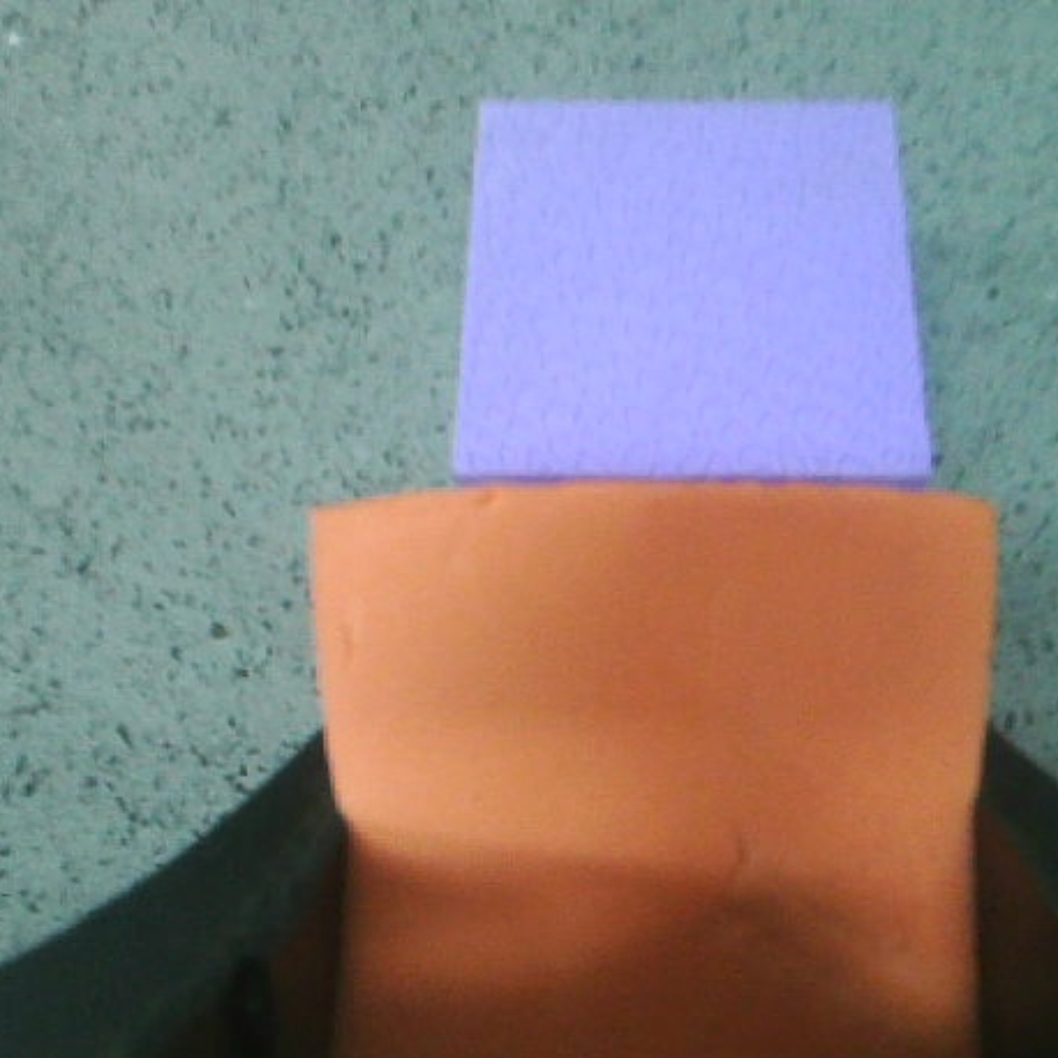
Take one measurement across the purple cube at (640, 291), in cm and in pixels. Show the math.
Actual span ≈ 5.9 cm
Edge pixels: (466, 290), (910, 294)
Span in the image = √((910 - 466)² + (294 - 290)²) = 444 px
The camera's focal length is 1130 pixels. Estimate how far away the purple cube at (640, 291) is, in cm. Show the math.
Distance = focal length · actual span / span in the image = 1130 · 5.9 / 444 = 15.0 cm
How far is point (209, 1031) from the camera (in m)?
0.068
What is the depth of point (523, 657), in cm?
9.0
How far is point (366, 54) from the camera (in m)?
0.249
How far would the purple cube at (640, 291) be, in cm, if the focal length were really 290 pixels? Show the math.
Distance = focal length · actual span / span in the image = 290 · 5.9 / 444 = 3.9 cm
